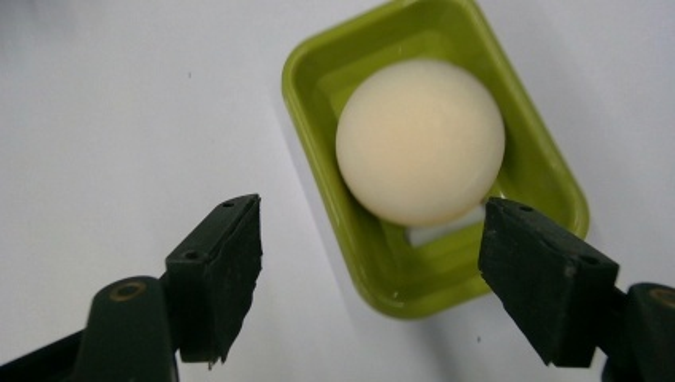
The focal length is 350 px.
- How wide is the cream-coloured ball, so I know how far to open the claw?
- roughly 64 millimetres
- What is the Euclidean distance between the small green tray @ (x=538, y=156) and the cream-coloured ball @ (x=422, y=142)?
- roughly 46 millimetres
